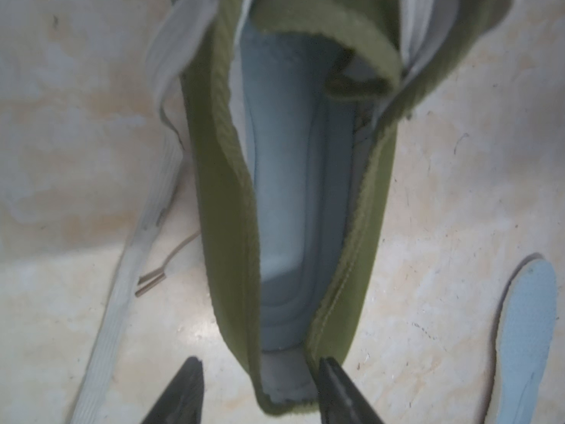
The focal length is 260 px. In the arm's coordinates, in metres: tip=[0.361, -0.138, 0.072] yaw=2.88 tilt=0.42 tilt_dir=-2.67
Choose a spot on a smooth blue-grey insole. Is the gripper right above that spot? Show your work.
Smooth blue-grey insole: pixel (291, 168)
Where the gripper would land: (251, 362)
Gap right in the picture ≈ 0.037 m
Gap up in the picture ≈ 0.065 m
Picture right, in the arm's axes = (cos(yaw), sin(yaw)) = (cos(2.88), sin(2.88)) = (-0.966, 0.259)
Picture up, in the arm's axes = (-sin(yaw), cos(yaw)) = (-0.259, -0.966)
Move = gap right × picture right + gap up × picture up = 0.037 × (-0.966, 0.259) + 0.065 × (-0.259, -0.966) = (-0.053, -0.053) m
Goal = tip + move = (0.361, -0.138) + (-0.053, -0.053) = (0.308, -0.191) m
Distance to move = √((-0.053)² + (-0.053)²) = 0.075 m
Lined up (within 0.02 m)? 0.075 ≥ 0.02, so no
